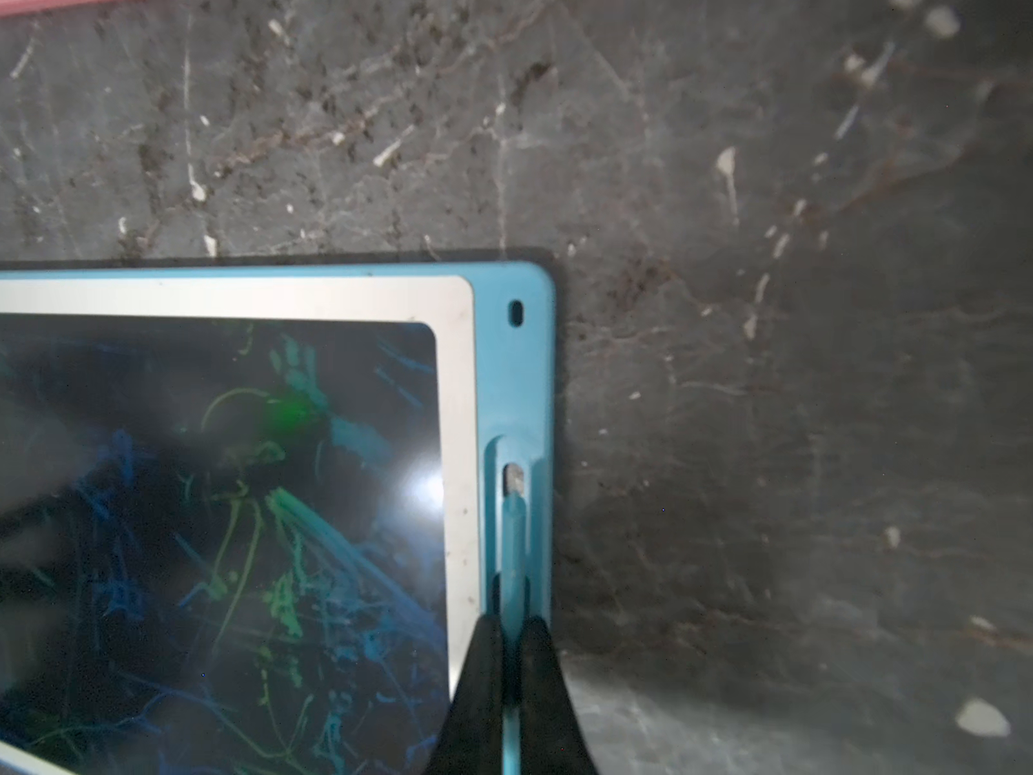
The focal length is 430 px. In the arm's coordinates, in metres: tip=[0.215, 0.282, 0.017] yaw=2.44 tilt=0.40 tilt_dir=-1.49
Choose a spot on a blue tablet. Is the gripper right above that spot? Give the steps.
Blue tablet: at (225, 458)
Going straight down, the gripper lands at: (535, 616)
Gap right in the picture: about -0.084 m
Gap up in the picture: about 0.028 m
Picture right, in the arm's axes = (cos(yaw), sin(yaw)) = (cos(2.44), sin(2.44)) = (-0.764, 0.645)
Picture up, in the arm's axes = (-sin(yaw), cos(yaw)) = (-0.645, -0.764)
Move = gap right * picture right + gap up * picture up = -0.084 * (-0.764, 0.645) + 0.028 * (-0.645, -0.764) = (0.046, -0.076) m
Goal = tip + move = (0.215, 0.282) + (0.046, -0.076) = (0.261, 0.206) m
Distance to move = sqrt(0.046^2 + (-0.076)^2) = 0.089 m
Lined up (within 0.02 m)? 0.089 >= 0.02, so no
